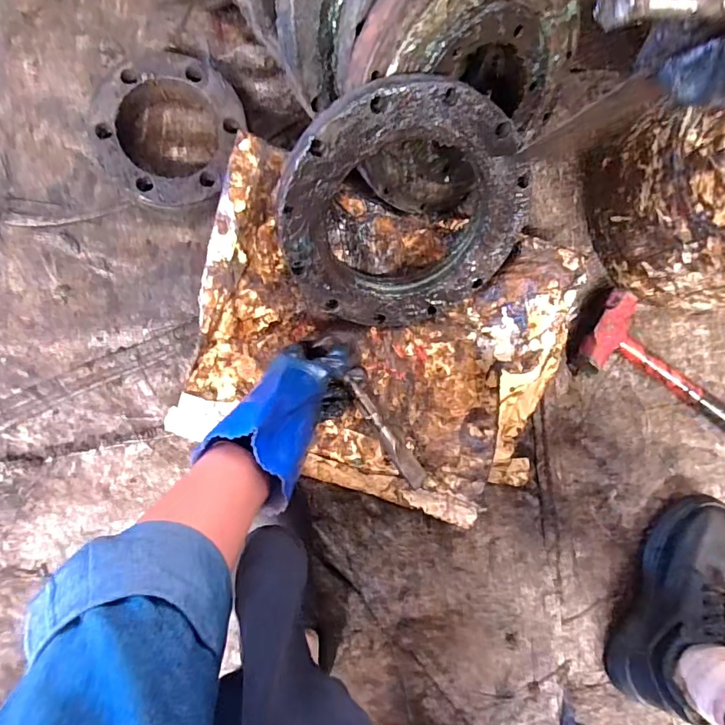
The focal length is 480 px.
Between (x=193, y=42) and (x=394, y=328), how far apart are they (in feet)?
1.291

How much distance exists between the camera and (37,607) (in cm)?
26.6

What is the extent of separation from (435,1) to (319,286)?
0.864 feet

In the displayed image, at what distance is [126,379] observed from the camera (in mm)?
536

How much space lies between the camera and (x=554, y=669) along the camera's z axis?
23.82 inches

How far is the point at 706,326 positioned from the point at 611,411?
0.176 meters

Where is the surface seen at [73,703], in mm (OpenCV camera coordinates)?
(-127, 150, 209)

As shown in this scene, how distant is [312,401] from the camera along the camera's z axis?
0.446 m

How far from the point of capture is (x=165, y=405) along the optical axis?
0.546 meters

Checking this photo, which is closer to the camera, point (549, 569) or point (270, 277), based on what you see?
point (270, 277)

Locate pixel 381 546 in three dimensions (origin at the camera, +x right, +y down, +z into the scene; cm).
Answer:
(2.3, 22.5, 58.2)

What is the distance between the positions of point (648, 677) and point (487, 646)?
0.596 ft

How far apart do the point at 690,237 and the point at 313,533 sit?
0.519 meters

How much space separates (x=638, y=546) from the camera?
62.4 cm

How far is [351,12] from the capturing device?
41.3 cm

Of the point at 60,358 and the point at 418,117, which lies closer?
the point at 418,117

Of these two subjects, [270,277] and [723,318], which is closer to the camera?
[270,277]

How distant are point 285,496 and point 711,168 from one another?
1.561 ft

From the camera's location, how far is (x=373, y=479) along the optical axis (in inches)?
22.36

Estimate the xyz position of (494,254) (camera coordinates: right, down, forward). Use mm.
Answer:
(145, -119, 524)

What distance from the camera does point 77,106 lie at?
51.7 centimetres

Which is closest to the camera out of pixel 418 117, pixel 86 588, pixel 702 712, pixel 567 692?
pixel 86 588

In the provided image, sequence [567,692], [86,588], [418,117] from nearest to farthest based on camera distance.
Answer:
[86,588]
[418,117]
[567,692]
